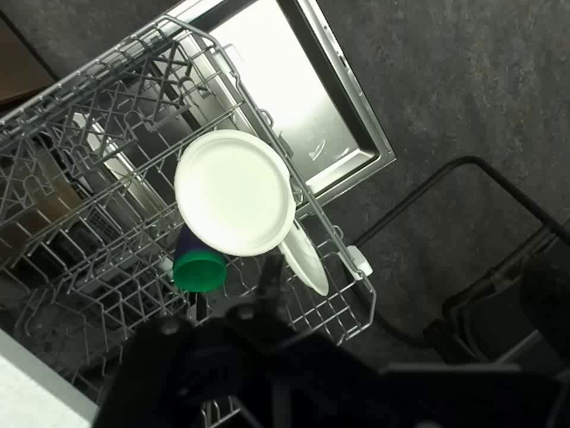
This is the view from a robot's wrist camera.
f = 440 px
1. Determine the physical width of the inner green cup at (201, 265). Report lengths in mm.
76 millimeters
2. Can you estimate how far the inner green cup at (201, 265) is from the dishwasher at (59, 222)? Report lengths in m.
0.228 meters
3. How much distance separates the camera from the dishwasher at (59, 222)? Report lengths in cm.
66.7 centimeters
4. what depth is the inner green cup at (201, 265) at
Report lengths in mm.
664 millimeters
